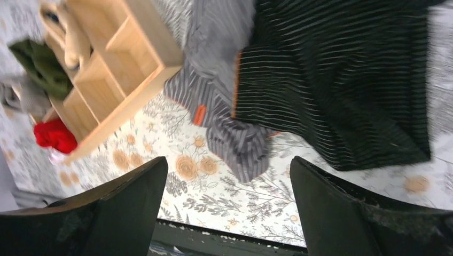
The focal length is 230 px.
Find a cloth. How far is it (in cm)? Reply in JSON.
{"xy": [330, 88], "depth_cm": 21.8}
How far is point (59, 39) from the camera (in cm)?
28.2
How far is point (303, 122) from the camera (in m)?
0.248
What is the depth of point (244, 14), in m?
0.218
